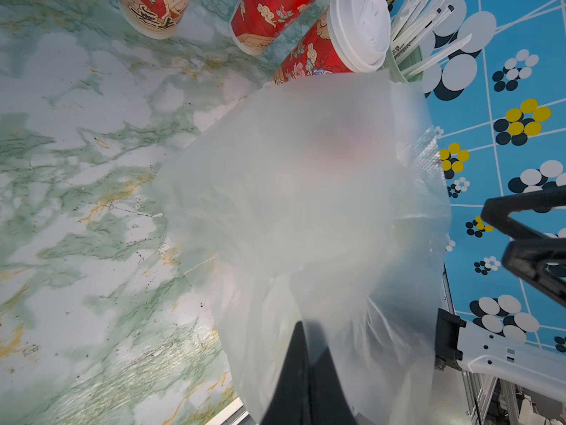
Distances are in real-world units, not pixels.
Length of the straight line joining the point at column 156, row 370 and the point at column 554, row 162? Approx. 779 millimeters
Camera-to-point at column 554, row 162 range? Approx. 453 millimeters
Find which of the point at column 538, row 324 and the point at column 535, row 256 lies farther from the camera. The point at column 538, row 324
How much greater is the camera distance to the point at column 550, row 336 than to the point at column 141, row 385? Approx. 267 millimeters
